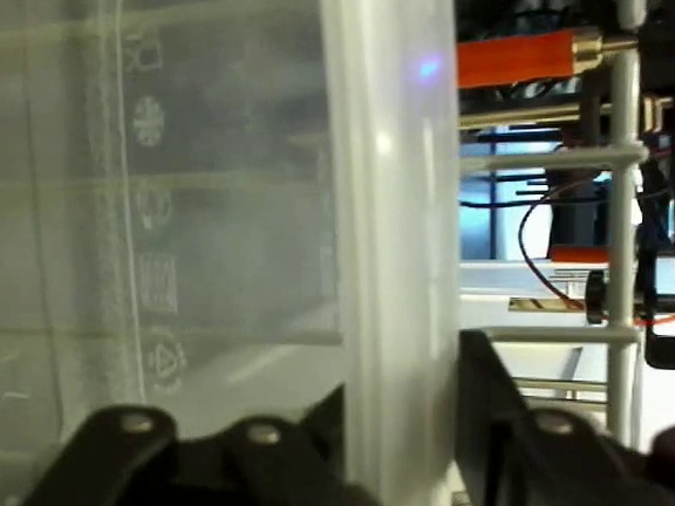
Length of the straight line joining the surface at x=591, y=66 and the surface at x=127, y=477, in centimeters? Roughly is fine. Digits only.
35

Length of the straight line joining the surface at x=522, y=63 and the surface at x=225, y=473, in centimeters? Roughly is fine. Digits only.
34

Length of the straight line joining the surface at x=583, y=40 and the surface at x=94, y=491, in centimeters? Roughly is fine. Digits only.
36

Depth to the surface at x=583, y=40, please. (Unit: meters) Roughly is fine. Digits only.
0.41

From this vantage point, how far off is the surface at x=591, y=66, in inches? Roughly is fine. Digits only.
16

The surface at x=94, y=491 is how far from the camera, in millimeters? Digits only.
106

